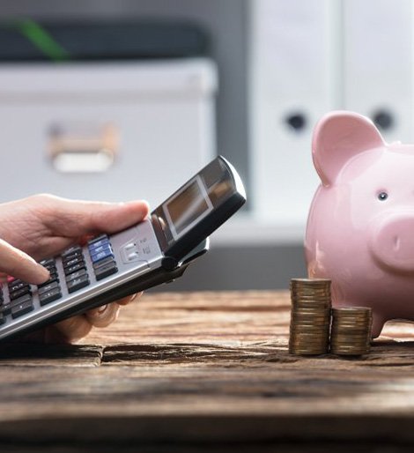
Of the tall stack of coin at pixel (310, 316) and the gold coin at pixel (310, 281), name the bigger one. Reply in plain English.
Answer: The tall stack of coin is larger.
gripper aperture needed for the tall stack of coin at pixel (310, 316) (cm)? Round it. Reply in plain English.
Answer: Maybe 2 centimeters.
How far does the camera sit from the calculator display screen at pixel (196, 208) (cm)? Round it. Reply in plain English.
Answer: Maybe 88 centimeters.
